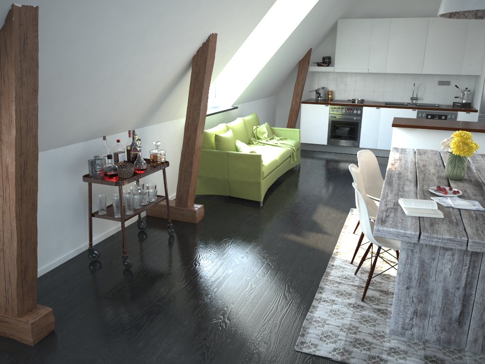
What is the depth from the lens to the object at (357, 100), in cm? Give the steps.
Opposite edges: (347, 100), (364, 100)
True size parallel to the image plane ≈ 32.0 cm
Size in pixels = 364 − 347 = 17 px
Focal length ≈ 420 px
Distance = focal length × true size / size in pixels = 420 × 32.0 / 17 = 790.6 cm
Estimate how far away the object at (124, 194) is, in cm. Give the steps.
Opposite edges: (123, 189), (124, 204)
True size parallel to the image plane ≈ 13.3 cm
Size in pixels = √((124 − 123)² + (204 − 189)²) = 15 px
Distance = focal length × true size / size in pixels = 420 × 13.3 / 15 = 372.4 cm
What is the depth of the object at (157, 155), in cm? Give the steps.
Opposite edges: (156, 141), (157, 166)
True size parallel to the image plane ≈ 22.4 cm
Size in pixels = √((157 − 156)² + (166 − 141)²) = 25 px
Distance = focal length × true size / size in pixels = 420 × 22.4 / 25 = 376.3 cm
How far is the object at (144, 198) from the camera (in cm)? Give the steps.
Opposite edges: (142, 189), (145, 205)
True size parallel to the image plane ≈ 13.6 cm
Size in pixels = √((145 − 142)² + (205 − 189)²) = 16 px
Distance = focal length × true size / size in pixels = 420 × 13.6 / 16 = 357.0 cm
